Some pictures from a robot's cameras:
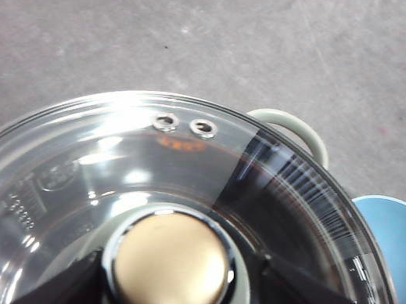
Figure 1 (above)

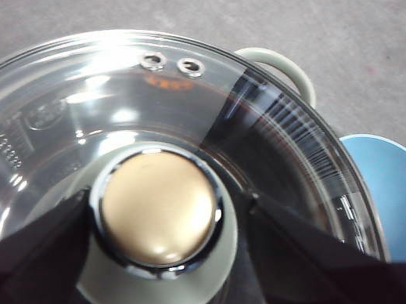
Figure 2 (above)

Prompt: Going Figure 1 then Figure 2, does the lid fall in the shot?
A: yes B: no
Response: B: no

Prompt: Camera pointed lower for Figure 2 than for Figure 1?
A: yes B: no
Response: A: yes

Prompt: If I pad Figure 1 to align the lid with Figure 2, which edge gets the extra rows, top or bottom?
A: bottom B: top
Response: A: bottom

